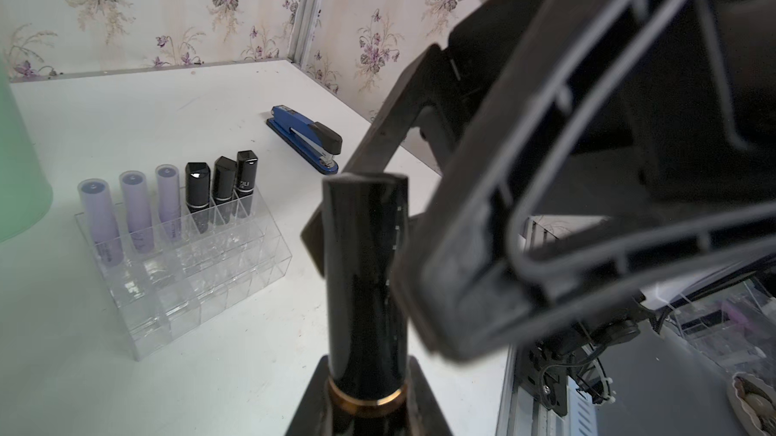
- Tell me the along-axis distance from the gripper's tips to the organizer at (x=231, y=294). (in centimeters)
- 16.6cm in the pointing direction.
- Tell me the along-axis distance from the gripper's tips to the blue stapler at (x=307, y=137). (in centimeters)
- 42.9cm in the pointing direction.
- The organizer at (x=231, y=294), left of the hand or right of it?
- Left for the organizer at (x=231, y=294).
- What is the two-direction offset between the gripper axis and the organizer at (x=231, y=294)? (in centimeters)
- It's 14.4cm left and 12.5cm down in the gripper's frame.
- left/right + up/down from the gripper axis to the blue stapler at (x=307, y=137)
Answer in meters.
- You'd move 0.108m left and 0.041m down.
